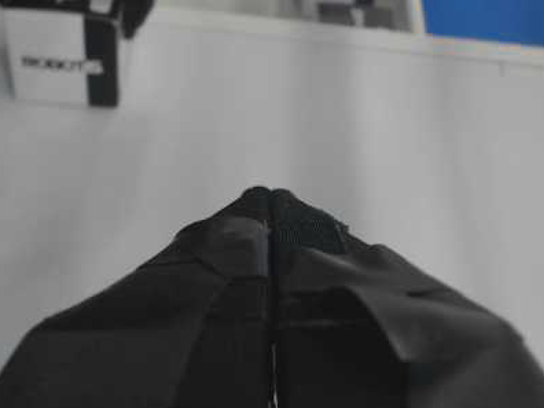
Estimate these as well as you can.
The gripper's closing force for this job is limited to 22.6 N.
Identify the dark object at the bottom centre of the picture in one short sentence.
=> It is the robot's or hand-held tool's black gripper, with its two fingers close together.
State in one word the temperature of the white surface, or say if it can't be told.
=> Unknown
What's the depth to the spot at (105, 70)? Measure in inches. Return JSON.
=> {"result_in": 16.1}
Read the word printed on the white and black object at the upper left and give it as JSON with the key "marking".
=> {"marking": "ROBOTS"}
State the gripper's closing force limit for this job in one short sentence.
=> The closing force limit is 22.6 N.
